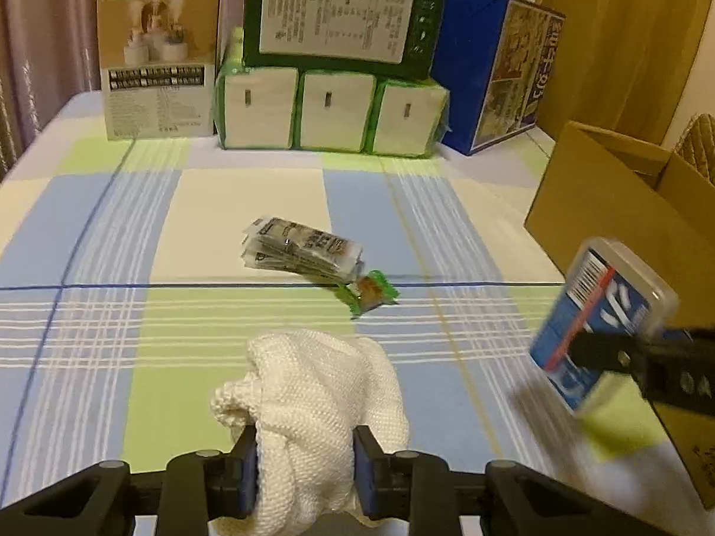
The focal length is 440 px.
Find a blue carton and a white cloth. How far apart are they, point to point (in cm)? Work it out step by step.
Blue carton: pixel (497, 44), depth ≈ 40.8 cm
White cloth: pixel (306, 388), depth ≈ 13.8 cm
Gap in the image plane ≈ 41.7 cm
Depth gap = 40.8 - 13.8 = 27.0 cm
Straight-line distance = √(gap in the image plane² + depth gap²) = √(41.7² + 27.0²) = 49.7 cm
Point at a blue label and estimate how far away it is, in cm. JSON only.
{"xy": [595, 300], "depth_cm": 19.0}
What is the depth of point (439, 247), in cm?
38.3
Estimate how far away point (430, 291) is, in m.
0.343
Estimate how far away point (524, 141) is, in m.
0.610
